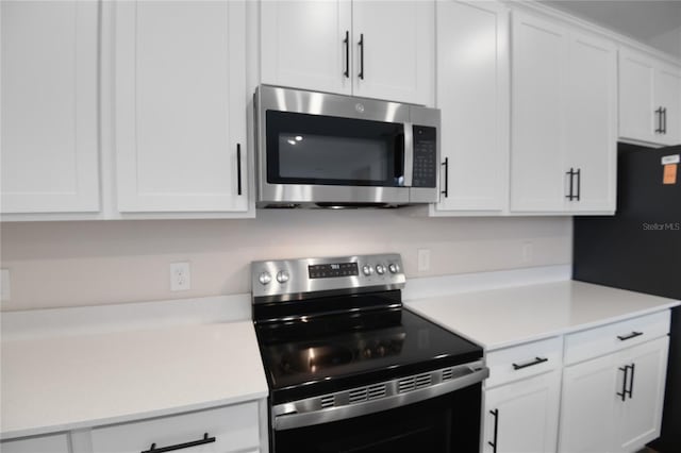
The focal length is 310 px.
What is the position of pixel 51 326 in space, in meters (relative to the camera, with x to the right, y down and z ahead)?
(-1.10, 0.38, 1.17)

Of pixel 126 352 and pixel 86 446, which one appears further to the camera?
pixel 126 352

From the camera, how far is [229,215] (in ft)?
3.70

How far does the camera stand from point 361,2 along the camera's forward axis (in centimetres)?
123

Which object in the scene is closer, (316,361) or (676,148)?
(316,361)

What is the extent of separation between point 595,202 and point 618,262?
0.45 meters

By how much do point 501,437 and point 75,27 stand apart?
2019 millimetres

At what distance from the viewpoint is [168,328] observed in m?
1.28

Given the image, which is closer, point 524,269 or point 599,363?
point 599,363

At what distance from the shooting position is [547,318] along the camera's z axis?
54.4 inches

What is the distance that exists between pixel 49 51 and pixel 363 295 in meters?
1.44

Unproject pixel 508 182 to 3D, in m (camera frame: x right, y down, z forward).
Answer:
(0.84, -0.22, 1.53)

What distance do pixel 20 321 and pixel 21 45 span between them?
3.11ft

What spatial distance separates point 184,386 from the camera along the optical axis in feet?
2.80

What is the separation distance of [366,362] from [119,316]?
101cm

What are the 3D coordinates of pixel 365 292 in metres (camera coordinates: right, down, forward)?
(0.12, 0.33, 1.51)

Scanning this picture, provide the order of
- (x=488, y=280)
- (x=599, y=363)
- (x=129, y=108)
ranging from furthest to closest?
(x=488, y=280)
(x=599, y=363)
(x=129, y=108)

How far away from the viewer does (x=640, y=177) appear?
178 cm

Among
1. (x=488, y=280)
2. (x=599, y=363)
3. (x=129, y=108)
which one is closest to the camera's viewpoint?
(x=129, y=108)

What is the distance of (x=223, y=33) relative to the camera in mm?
1080

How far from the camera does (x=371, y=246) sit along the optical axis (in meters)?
1.63

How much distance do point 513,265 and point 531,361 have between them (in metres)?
0.91

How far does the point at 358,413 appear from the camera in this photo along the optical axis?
0.91 meters
